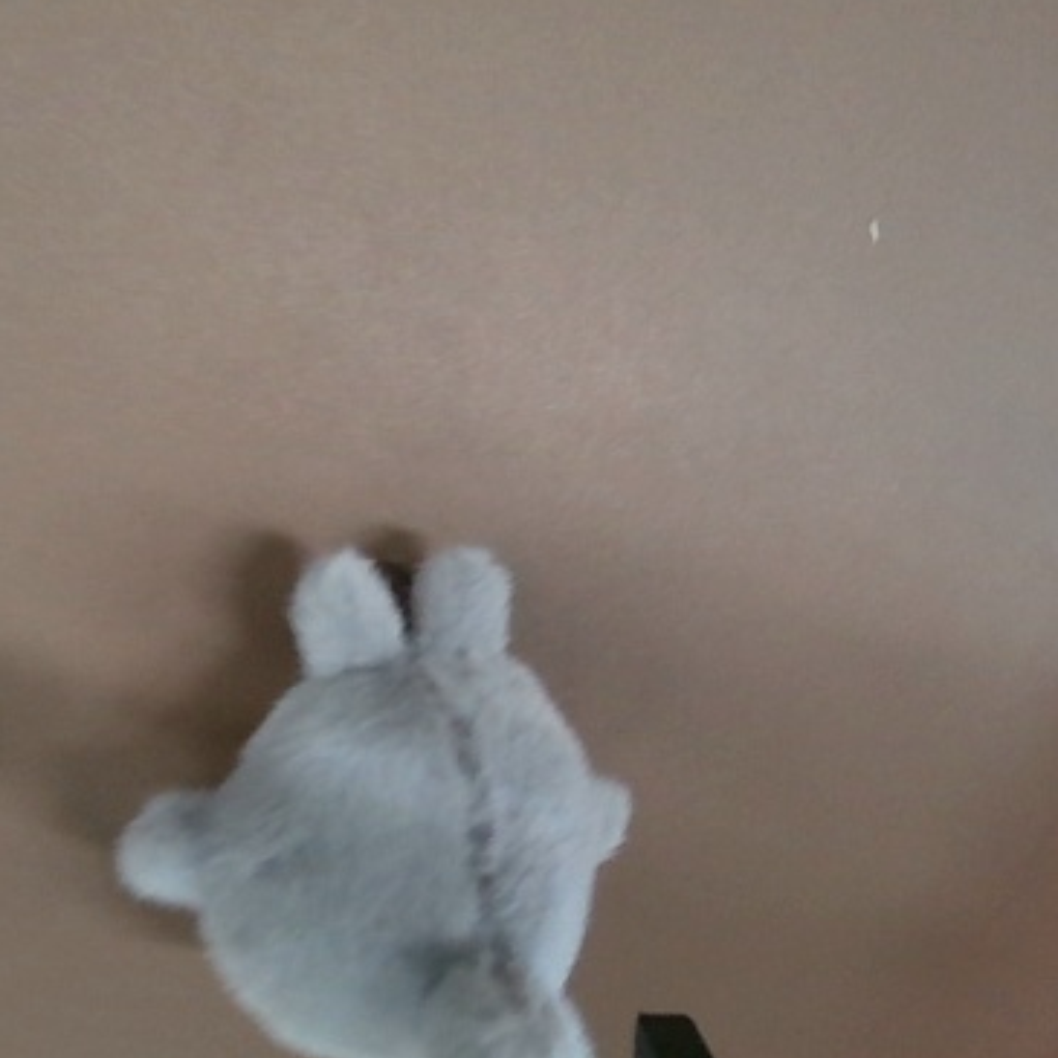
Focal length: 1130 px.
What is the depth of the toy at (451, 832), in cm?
23.0
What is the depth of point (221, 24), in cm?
21.6
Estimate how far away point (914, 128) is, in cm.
27.0
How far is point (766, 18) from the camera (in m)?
0.250
